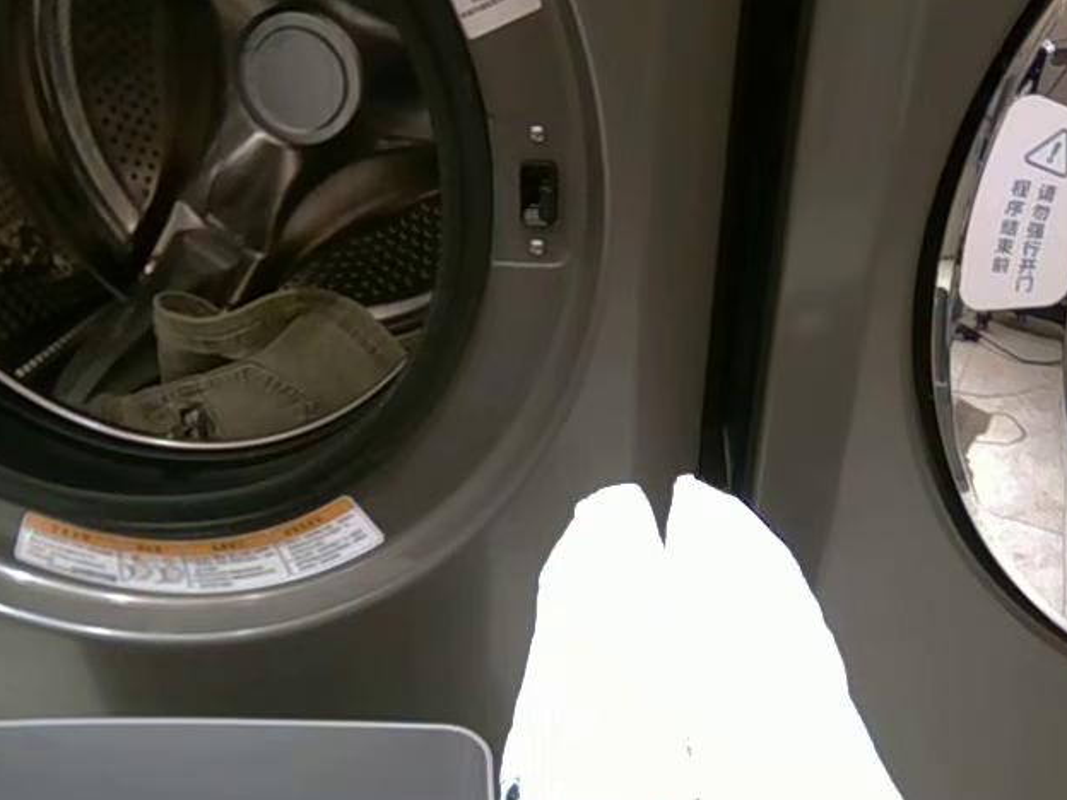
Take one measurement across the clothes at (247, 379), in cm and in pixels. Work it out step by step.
Real size: about 9.7 cm
Endpoints: (244, 307), (250, 440)
Size in the image = sqrt((250 - 244)^2 + (440 - 307)^2) = 133 px
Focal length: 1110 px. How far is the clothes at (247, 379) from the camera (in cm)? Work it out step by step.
Distance = focal length * real size / size in the image = 1110 * 9.7 / 133 = 81.0 cm
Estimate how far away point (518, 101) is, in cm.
59.5
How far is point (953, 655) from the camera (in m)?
0.712
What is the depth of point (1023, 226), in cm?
53.9
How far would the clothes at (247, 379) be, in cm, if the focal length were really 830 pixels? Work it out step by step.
Distance = focal length * real size / size in the image = 830 * 9.7 / 133 = 60.5 cm
